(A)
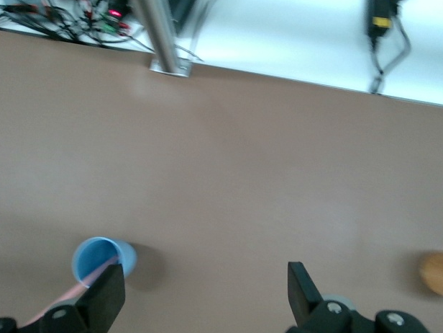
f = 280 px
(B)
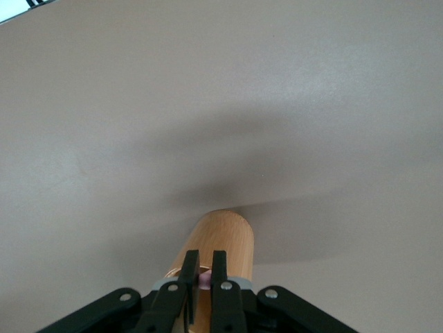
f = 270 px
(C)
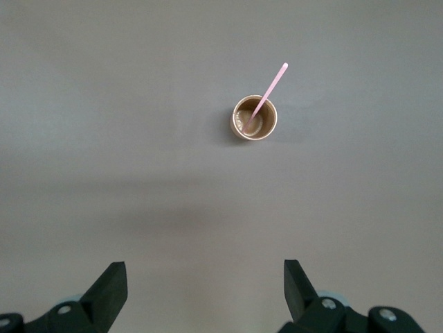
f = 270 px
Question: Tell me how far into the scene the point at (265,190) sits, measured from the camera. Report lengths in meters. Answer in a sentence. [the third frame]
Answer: The estimated depth of the point at (265,190) from the camera is 0.631 m.

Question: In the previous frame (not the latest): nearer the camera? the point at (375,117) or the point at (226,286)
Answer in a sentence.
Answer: Of the point at (226,286) and the point at (375,117), the one nearer the lens is the point at (226,286).

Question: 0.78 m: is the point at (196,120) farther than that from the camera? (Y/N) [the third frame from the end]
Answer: N.

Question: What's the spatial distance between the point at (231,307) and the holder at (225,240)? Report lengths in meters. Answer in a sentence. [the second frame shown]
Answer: The actual distance between the point at (231,307) and the holder at (225,240) is close to 0.172 m.

